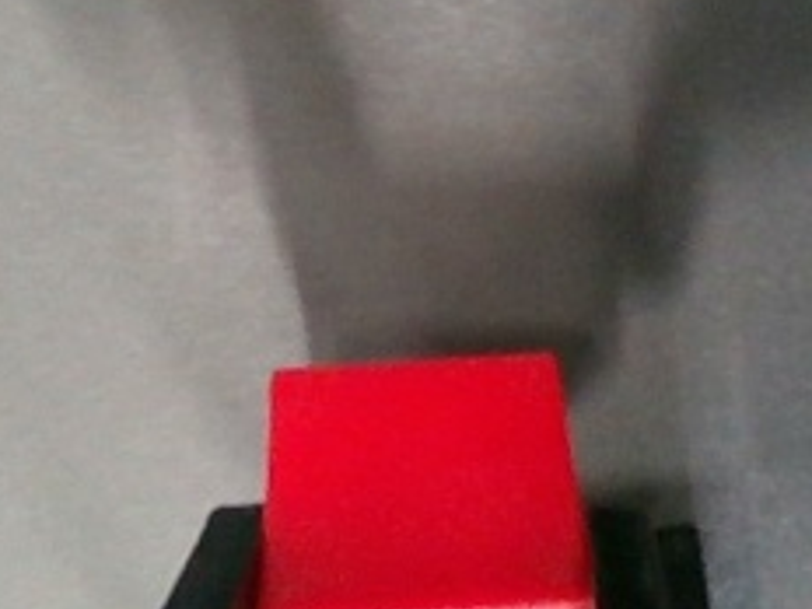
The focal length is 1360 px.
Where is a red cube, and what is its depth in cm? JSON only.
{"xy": [428, 579], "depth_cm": 13.9}
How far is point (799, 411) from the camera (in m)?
0.194
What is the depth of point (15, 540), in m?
0.207
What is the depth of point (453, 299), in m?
0.181
